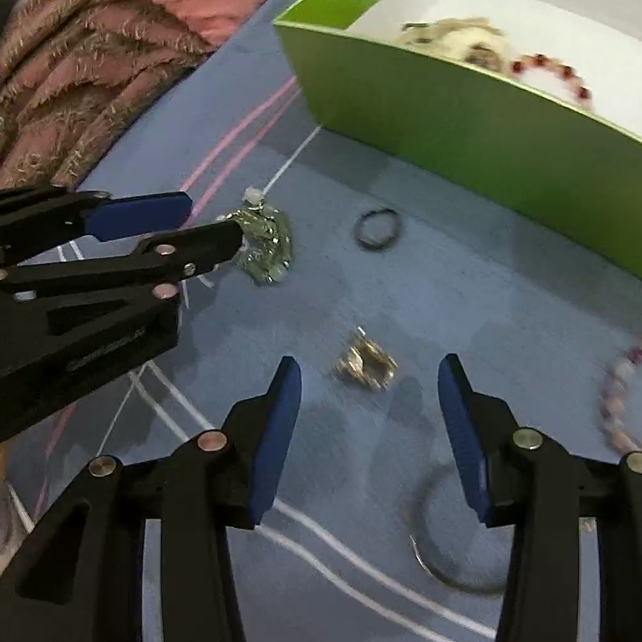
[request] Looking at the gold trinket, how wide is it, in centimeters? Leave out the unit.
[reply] 2.2
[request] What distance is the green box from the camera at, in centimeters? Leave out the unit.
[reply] 13.0
